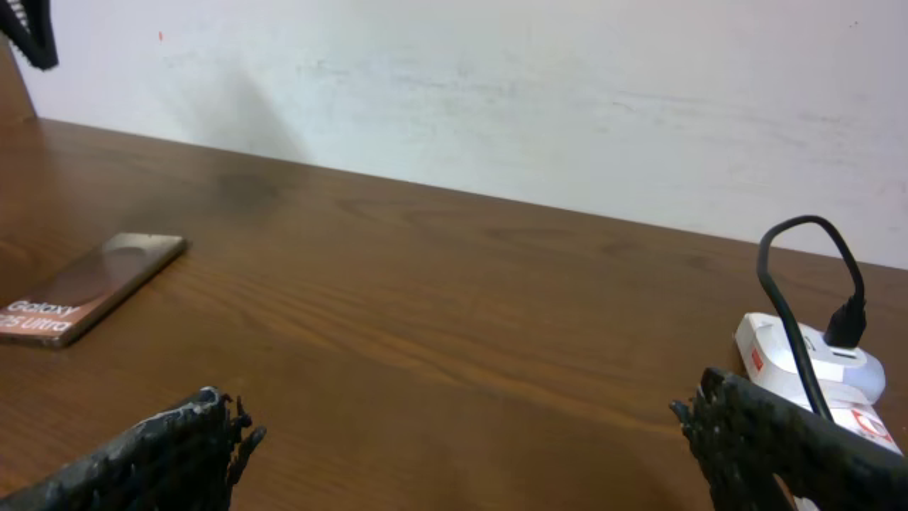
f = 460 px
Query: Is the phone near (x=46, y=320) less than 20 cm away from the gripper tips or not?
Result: nope
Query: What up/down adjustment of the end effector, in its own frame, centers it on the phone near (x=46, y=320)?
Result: 12.1 cm down
